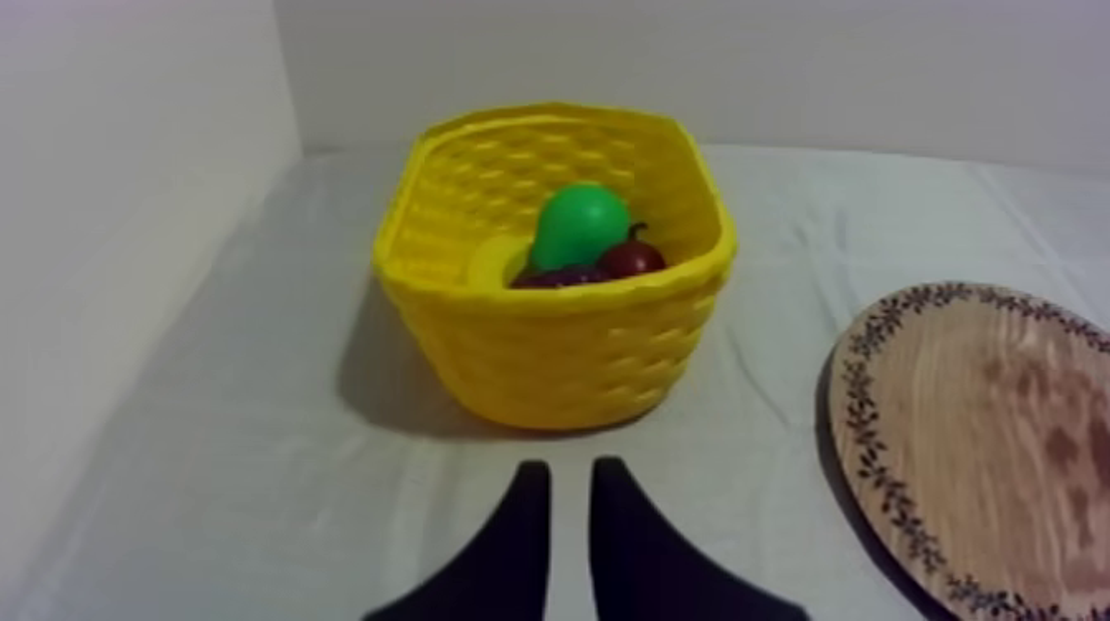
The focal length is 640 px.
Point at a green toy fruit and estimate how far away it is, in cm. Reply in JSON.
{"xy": [583, 225], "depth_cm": 43.8}
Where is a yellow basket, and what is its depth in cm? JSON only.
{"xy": [557, 359], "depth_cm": 30.8}
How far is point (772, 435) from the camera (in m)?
0.35
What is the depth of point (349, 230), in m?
0.56
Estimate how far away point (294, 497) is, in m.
0.33
